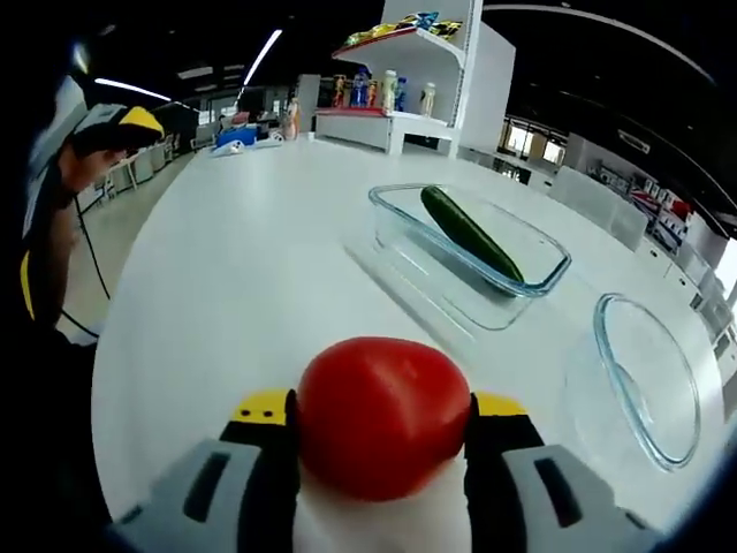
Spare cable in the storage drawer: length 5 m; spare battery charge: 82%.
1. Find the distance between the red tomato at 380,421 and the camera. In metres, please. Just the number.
0.063
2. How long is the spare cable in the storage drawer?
5 m
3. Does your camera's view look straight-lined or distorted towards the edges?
Distorted, like a fisheye lens
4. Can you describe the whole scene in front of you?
A red, rounded object that looks like a tomato is between my gripper's jaws, above a long white table. On the table are a clear rectangular dish holding a long green vegetable and a clear round bowl, with a small shelf of bottles and packets farther back. Another gripper or robotic arm is visible at the left, and the room behind looks like a large office or lab.
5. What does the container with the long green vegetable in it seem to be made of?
Clear glass
